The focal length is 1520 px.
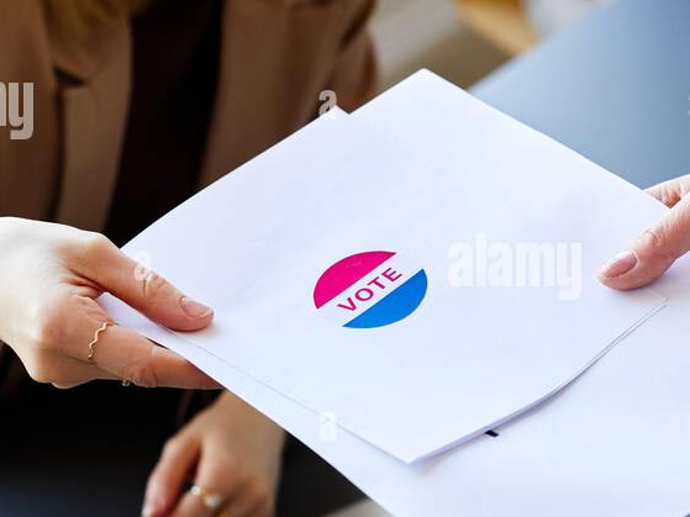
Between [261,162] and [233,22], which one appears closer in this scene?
[261,162]

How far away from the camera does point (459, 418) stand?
30.3 inches

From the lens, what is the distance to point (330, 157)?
36.4 inches

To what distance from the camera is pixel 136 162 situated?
55.6 inches

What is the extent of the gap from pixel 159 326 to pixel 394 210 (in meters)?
0.15

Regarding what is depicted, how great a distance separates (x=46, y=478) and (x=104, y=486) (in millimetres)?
42

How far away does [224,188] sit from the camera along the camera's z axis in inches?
35.6

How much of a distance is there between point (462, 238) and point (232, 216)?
13 cm

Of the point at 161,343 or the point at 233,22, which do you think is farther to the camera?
the point at 233,22

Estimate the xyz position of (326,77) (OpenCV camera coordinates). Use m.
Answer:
(-0.02, -0.18, 1.53)

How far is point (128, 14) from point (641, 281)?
652mm

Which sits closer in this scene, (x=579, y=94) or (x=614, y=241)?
(x=614, y=241)

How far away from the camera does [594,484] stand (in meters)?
0.75

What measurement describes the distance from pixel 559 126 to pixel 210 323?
0.74 metres

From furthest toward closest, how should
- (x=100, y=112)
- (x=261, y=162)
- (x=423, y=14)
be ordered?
(x=423, y=14)
(x=100, y=112)
(x=261, y=162)

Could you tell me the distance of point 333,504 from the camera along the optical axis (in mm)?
1095

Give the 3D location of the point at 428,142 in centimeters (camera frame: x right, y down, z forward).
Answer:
(5, -7, 93)

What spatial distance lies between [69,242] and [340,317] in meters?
0.17

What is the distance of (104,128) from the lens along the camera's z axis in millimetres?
1330

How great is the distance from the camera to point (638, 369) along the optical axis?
79 cm

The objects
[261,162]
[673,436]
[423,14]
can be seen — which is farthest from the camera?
[423,14]

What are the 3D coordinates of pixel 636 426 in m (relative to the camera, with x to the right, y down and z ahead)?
(0.15, 0.09, 0.76)

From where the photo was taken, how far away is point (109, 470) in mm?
1121
